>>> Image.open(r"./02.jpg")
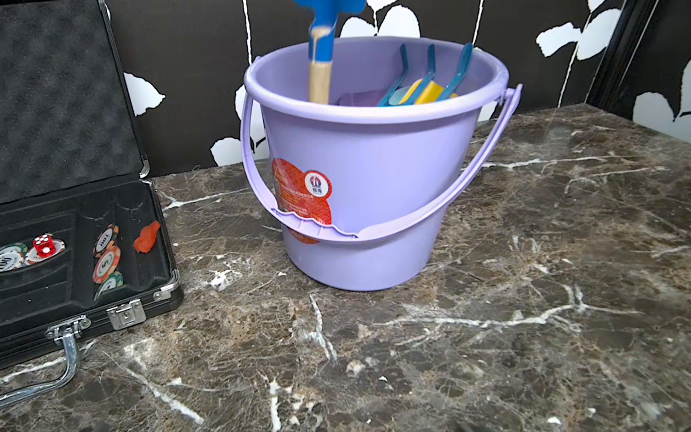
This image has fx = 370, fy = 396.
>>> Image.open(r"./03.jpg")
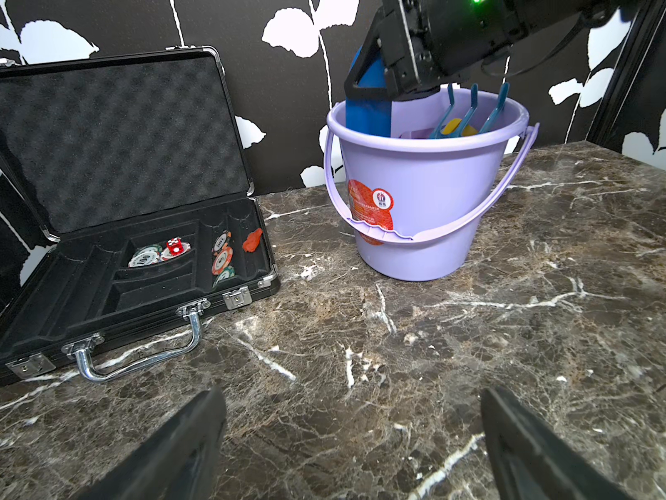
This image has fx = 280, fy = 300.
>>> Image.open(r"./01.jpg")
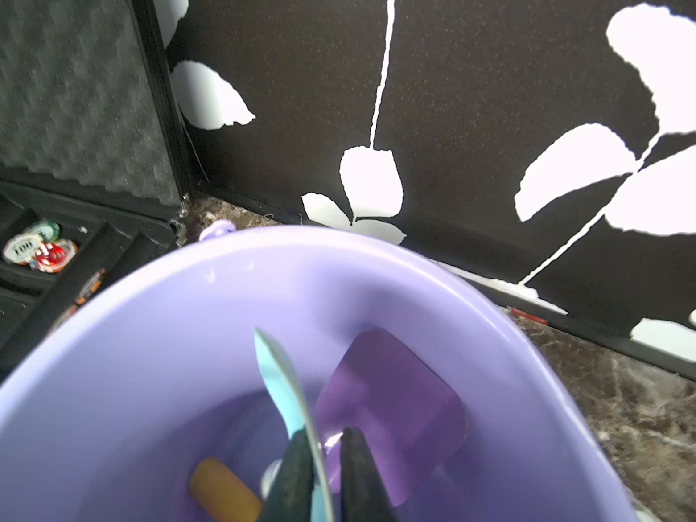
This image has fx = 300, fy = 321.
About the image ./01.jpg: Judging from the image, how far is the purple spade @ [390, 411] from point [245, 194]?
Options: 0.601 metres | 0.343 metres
0.343 metres
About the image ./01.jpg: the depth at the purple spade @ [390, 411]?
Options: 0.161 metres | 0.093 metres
0.161 metres
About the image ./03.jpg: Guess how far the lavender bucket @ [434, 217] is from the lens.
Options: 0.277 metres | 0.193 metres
0.277 metres
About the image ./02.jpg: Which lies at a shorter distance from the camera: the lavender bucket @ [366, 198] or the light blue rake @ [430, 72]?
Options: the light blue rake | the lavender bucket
the lavender bucket
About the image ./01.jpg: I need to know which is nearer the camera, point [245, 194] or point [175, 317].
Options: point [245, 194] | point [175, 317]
point [175, 317]
